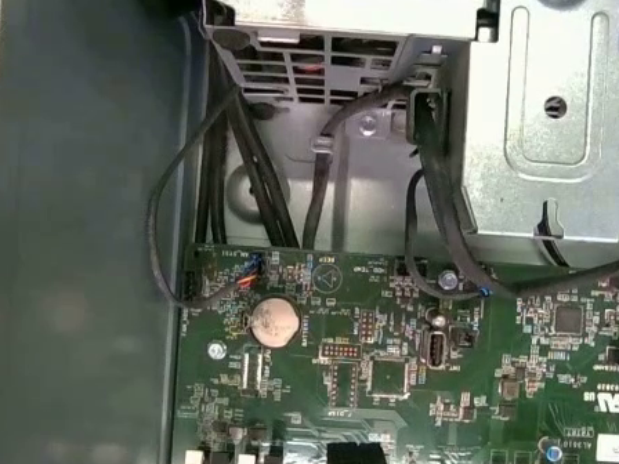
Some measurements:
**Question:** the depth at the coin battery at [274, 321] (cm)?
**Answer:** About 22.3 centimetres from the camera.

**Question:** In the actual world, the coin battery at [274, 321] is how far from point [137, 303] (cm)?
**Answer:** Roughly 5.9 centimetres in a straight line.

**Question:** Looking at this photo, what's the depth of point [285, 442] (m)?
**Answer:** Somewhere near 0.228 metres.

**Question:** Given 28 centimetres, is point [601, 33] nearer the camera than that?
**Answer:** Yes

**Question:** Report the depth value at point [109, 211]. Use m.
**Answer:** Around 0.155 metres.

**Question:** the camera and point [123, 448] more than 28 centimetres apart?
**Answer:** No

